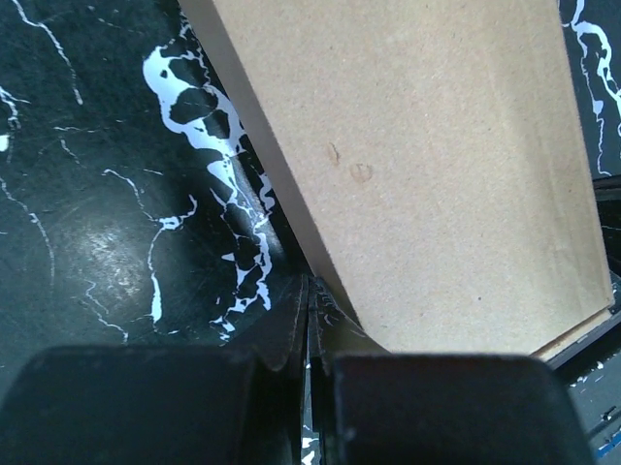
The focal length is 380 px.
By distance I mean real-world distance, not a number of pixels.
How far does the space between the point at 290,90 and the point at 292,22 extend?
0.017m

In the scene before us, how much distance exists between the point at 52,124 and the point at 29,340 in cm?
7.6

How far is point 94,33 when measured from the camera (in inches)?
4.80

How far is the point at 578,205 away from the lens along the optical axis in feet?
0.418

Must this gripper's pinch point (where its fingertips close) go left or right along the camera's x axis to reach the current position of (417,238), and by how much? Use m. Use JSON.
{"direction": "right", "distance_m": 0.033}

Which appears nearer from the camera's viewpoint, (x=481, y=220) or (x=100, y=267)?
(x=481, y=220)

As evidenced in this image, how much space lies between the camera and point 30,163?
0.406 feet

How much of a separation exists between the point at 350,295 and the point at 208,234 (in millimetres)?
64

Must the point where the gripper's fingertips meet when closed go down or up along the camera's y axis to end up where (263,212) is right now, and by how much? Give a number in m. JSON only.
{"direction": "up", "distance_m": 0.029}

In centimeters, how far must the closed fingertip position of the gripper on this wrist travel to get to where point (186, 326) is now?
5.1

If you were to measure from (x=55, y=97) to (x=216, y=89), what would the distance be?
52mm

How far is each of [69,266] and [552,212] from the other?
167 mm

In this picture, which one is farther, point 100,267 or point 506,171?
point 100,267

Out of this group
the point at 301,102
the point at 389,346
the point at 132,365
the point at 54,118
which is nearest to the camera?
the point at 132,365

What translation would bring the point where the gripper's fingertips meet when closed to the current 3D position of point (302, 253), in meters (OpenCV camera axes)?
(-0.002, -0.012, 0.008)

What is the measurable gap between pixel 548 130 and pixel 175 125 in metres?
0.125

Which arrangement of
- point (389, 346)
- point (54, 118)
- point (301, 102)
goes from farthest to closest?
1. point (54, 118)
2. point (301, 102)
3. point (389, 346)

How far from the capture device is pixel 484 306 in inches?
4.79

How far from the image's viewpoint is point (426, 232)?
11.1 centimetres

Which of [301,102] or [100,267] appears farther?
[100,267]

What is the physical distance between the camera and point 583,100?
18.5cm

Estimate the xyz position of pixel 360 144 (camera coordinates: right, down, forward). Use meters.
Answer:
(0.013, -0.025, 0.103)

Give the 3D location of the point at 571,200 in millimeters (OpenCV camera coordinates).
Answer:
(87, -12, 126)

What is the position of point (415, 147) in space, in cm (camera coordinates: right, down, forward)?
(2.9, -2.5, 10.5)

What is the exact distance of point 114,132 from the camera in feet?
0.424

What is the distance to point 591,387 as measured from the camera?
32mm

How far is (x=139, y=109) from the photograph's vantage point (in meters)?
0.130
